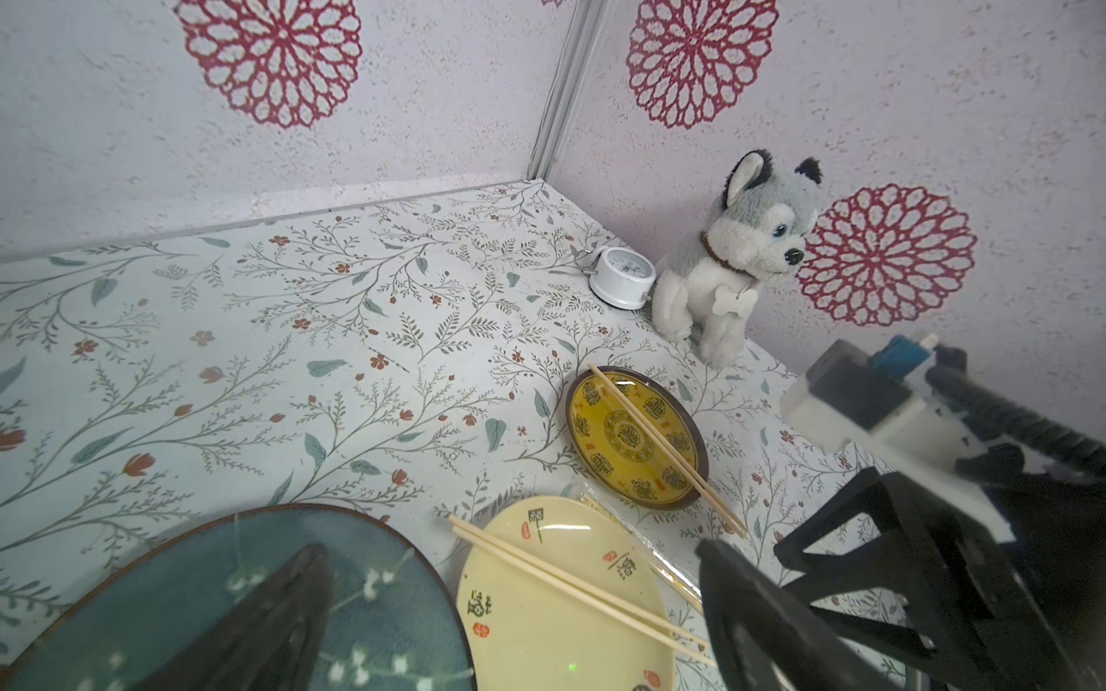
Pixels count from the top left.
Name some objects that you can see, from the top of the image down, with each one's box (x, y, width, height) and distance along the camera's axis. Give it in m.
1. gray husky plush toy: [652, 150, 169, 219], 0.421 m
2. small white clock: [587, 246, 70, 64], 0.514 m
3. yellow brown plate: [566, 367, 143, 143], 0.376 m
4. pale yellow plate: [457, 496, 218, 195], 0.249 m
5. dark green plate: [7, 504, 469, 187], 0.224 m

